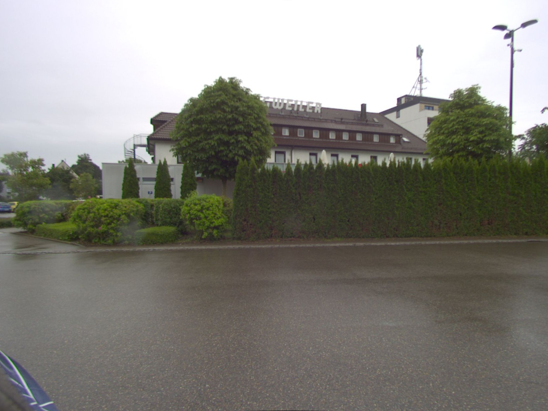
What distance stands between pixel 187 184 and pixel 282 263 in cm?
1403

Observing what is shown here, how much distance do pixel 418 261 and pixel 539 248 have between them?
4.78m

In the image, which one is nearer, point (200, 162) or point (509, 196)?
point (509, 196)

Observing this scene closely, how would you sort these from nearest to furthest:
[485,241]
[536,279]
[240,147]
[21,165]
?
[485,241] → [536,279] → [240,147] → [21,165]

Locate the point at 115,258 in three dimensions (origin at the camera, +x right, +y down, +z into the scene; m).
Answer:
(-5.68, 1.84, 12.57)

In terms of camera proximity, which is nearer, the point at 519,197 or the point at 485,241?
the point at 485,241

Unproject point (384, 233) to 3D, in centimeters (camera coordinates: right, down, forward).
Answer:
(422, 102, 1280)

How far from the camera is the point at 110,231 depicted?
492 inches

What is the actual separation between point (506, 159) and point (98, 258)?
15.9 m

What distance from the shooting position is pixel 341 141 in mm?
38100

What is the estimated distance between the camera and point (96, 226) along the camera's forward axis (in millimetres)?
12892

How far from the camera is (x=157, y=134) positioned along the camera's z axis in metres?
31.3

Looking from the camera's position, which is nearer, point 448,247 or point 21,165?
point 448,247

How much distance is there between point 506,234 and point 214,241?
36.7 feet

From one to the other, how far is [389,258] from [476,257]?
11.4 ft

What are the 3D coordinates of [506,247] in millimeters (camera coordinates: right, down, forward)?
(8942, 1568, 12728)

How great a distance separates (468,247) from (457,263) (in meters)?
0.76

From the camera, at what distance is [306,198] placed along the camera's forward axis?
41.9 feet

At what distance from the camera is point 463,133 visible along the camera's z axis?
15113 millimetres

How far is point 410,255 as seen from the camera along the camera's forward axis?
12.8 metres

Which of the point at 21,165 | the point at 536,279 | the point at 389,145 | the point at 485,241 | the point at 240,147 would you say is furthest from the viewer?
the point at 389,145

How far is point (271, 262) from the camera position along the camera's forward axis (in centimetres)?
1274

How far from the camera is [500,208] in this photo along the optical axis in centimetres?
1279
